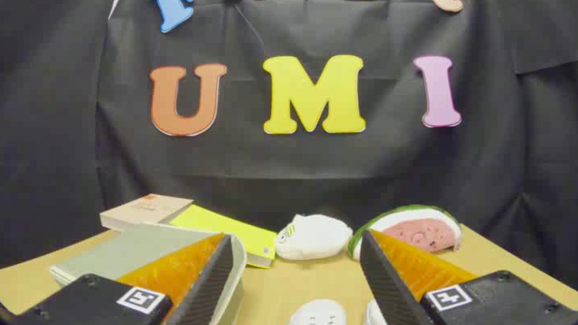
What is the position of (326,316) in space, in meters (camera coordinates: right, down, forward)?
(0.056, 0.287, 0.344)

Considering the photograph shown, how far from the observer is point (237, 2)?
2.530 ft

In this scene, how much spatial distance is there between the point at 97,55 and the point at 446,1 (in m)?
1.443

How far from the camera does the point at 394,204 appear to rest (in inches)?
32.05

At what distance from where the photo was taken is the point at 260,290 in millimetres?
461

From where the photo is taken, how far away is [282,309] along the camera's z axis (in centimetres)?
39.7

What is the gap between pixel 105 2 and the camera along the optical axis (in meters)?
0.711

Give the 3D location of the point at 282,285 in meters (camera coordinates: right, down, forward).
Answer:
(-0.014, 0.294, 0.484)

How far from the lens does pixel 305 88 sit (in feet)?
2.606

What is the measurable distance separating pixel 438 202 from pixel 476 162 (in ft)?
0.696

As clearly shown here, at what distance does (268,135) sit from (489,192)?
85.6 cm

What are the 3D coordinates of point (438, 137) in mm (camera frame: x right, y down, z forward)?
(498, -79, 766)

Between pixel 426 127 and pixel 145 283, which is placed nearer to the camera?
pixel 145 283

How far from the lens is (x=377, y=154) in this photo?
2.581 feet

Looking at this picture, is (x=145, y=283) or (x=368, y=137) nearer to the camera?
(x=145, y=283)

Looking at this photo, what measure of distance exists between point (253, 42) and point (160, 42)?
15.45 inches

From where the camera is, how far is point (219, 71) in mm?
829

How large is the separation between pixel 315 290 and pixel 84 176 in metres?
0.944

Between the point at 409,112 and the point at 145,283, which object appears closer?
the point at 145,283

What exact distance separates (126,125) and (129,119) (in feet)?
0.102

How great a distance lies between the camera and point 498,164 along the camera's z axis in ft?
2.424
